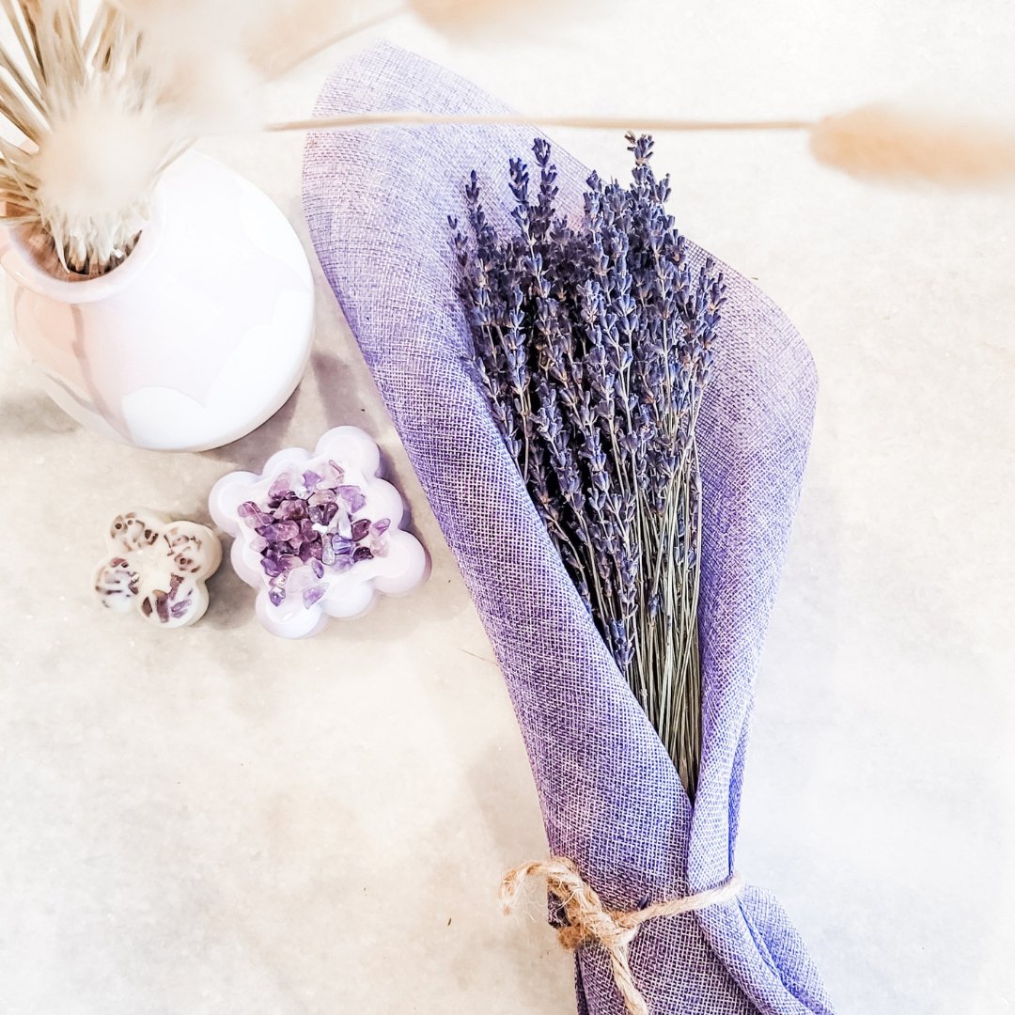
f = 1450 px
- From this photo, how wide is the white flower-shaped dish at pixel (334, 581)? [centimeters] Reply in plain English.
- Around 8.3 centimeters across.
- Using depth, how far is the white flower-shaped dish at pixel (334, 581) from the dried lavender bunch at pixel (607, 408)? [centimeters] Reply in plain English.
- 17.1 centimeters
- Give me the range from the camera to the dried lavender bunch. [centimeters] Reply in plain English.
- That's 58.4 centimeters.
